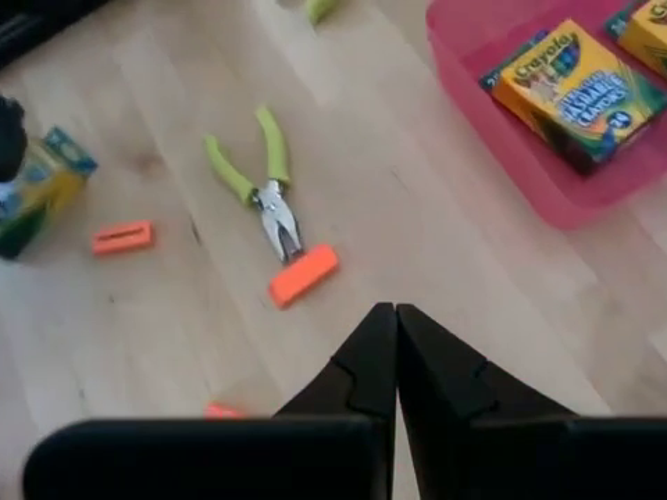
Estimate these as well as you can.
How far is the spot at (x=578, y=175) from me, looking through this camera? About 0.323 m from the camera.
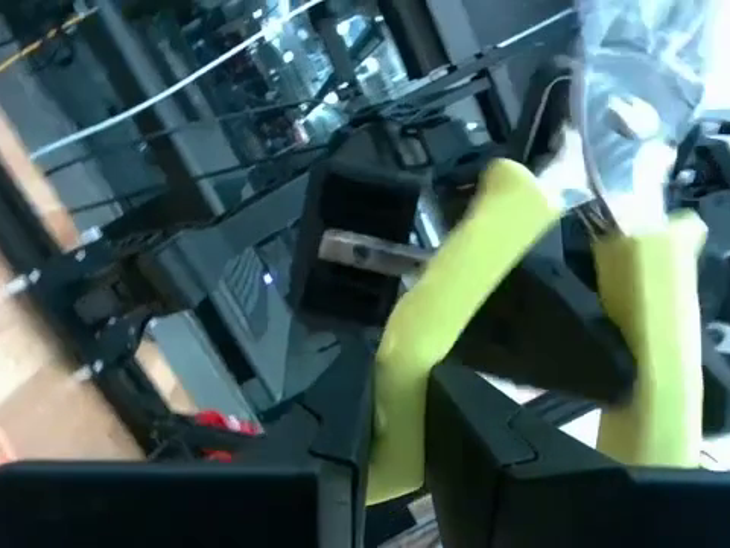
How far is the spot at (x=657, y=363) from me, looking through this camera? About 0.104 m from the camera.
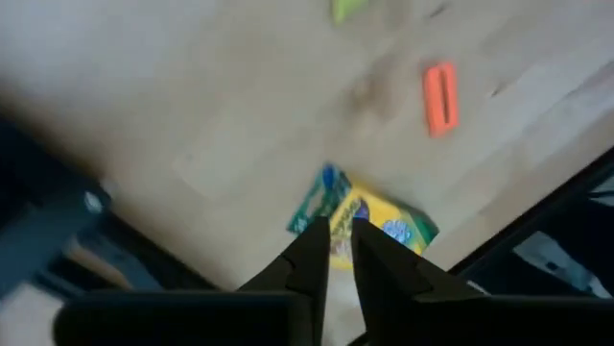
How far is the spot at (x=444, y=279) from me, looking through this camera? About 0.064 m from the camera.
